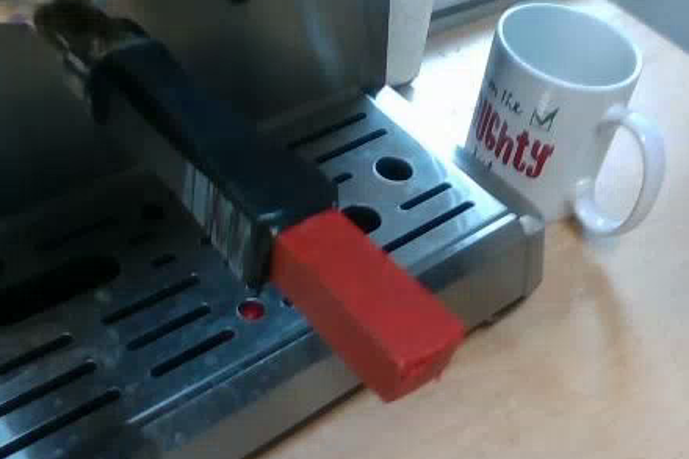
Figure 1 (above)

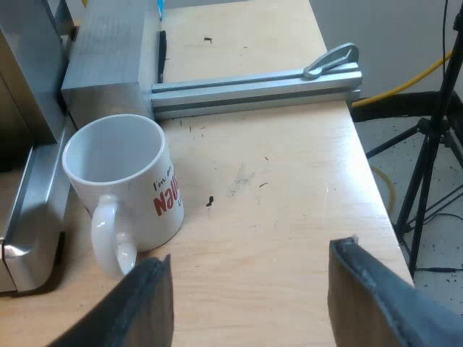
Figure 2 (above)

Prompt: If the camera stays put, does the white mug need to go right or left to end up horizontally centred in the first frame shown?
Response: left

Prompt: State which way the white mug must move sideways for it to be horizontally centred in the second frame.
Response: right

